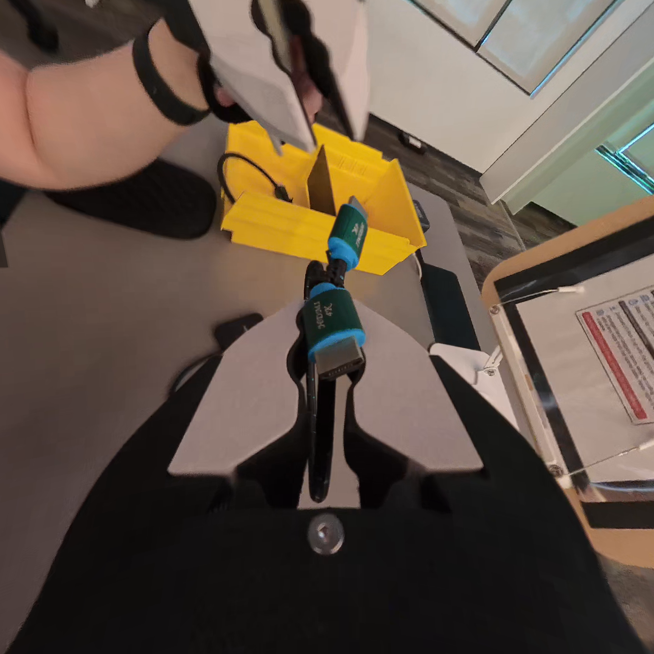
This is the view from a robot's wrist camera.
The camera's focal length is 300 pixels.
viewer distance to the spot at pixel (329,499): 13.1 inches
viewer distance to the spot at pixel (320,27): 4.8 inches
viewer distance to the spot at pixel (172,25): 5.1 inches
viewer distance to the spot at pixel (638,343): 12.0 inches
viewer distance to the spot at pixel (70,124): 10.3 inches
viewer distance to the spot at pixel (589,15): 86.9 inches
